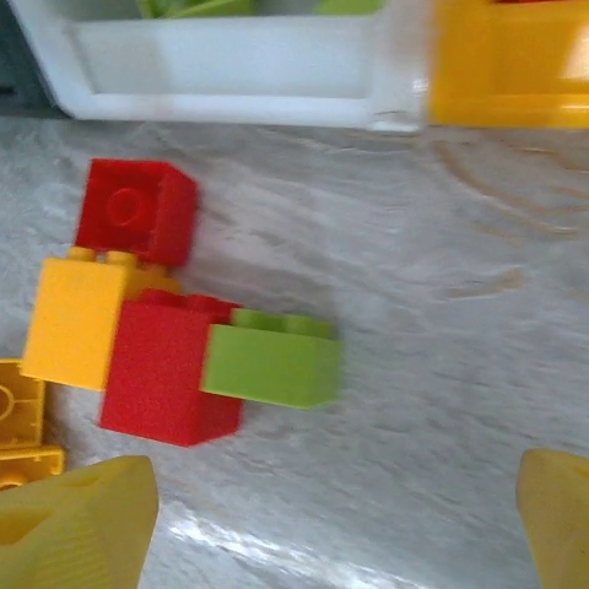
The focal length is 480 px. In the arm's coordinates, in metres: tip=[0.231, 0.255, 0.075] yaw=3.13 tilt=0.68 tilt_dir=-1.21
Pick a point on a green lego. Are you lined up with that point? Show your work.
Green lego: pixel (269, 358)
Spot straight below the gripper: (389, 441)
Gap right in the image ≈ -0.025 m
Gap up in the image ≈ 0.025 m
Image right, in the arm's axes = (cos(yaw), sin(yaw)) = (cos(3.13), sin(3.13)) = (-1.000, 0.012)
Image up, in the arm's axes = (-sin(yaw), cos(yaw)) = (-0.012, -1.000)
Move = gap right × image right + gap up × image up = -0.025 × (-1.000, 0.012) + 0.025 × (-0.012, -1.000) = (0.025, -0.025) m
Target = tip + move = (0.231, 0.255) + (0.025, -0.025) = (0.256, 0.230) m
Length of the move = √(0.025² + (-0.025)²) = 0.035 m
Lined up (within 0.02 m)? 0.035 ≥ 0.02, so no
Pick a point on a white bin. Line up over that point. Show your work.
White bin: pixel (285, 68)
Spot straight below the gripper: (389, 441)
Gap right in the image ≈ -0.016 m
Gap up in the image ≈ 0.104 m
Image right, in the arm's axes = (cos(yaw), sin(yaw)) = (cos(3.13), sin(3.13)) = (-1.000, 0.012)
Image up, in the arm's axes = (-sin(yaw), cos(yaw)) = (-0.012, -1.000)
Move = gap right × image right + gap up × image up = -0.016 × (-1.000, 0.012) + 0.104 × (-0.012, -1.000) = (0.015, -0.104) m
Target = tip + move = (0.231, 0.255) + (0.015, -0.104) = (0.246, 0.151) m
Length of the move = √(0.015² + (-0.104)²) = 0.105 m
Lined up before moving (within 0.02 m)? 0.105 ≥ 0.02, so no
